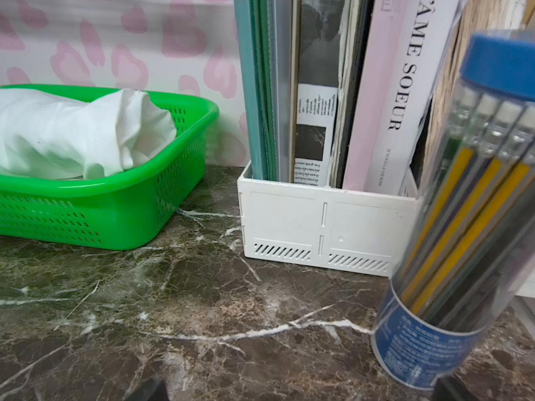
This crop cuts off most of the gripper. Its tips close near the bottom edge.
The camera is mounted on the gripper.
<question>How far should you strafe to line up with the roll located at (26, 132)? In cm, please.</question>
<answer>Best guess: 23.0cm to the left.</answer>
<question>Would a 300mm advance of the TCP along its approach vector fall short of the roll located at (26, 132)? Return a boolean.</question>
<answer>False</answer>
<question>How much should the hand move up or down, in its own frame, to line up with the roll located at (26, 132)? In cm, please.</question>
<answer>Move 5.9cm up.</answer>
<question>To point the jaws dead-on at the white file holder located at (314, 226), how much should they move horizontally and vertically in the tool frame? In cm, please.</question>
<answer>It's 1.5cm to the right and 2.2cm down.</answer>
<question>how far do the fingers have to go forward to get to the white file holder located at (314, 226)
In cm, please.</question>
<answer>Estimated 18.2cm.</answer>
